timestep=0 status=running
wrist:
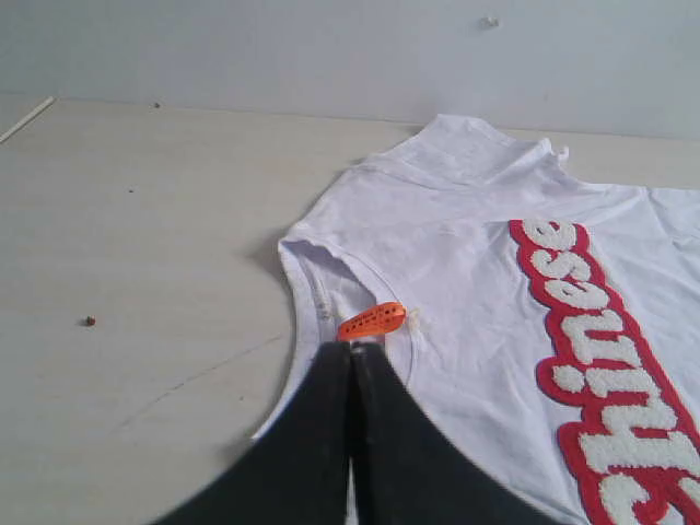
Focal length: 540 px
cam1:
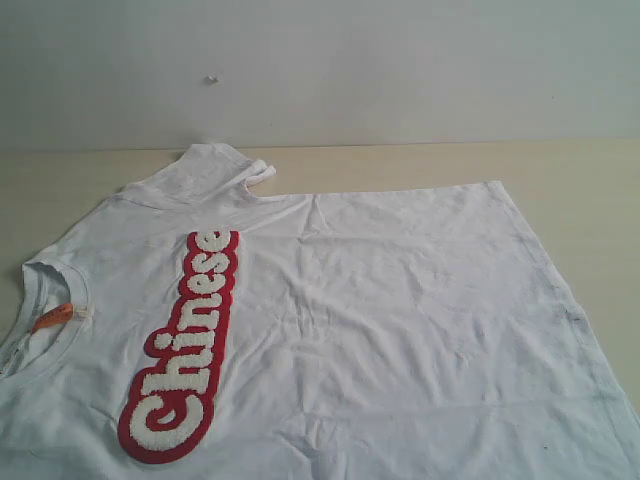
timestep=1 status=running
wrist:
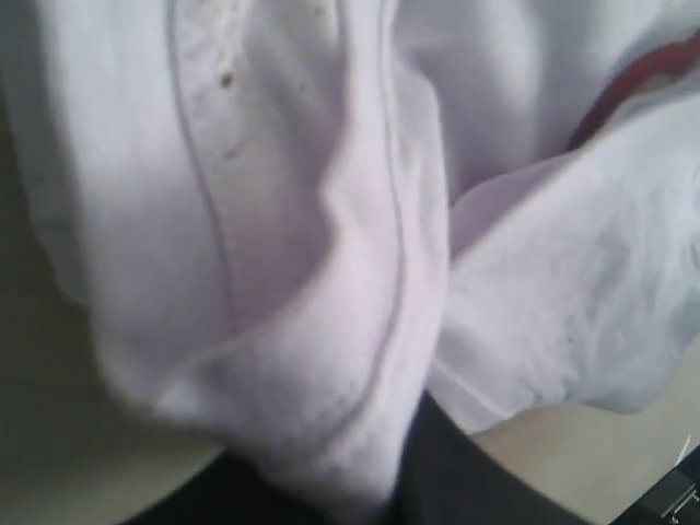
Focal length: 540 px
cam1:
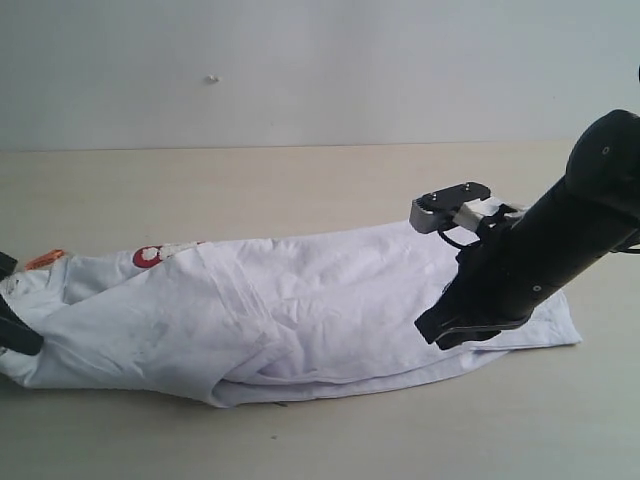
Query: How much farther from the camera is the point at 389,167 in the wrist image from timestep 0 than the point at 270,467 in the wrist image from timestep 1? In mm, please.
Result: 496
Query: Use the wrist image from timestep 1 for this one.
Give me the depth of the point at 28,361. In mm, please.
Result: 102
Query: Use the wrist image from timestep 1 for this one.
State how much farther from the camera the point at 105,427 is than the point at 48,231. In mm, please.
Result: 25
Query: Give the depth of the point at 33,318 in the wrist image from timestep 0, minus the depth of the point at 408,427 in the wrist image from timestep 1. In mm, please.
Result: 282
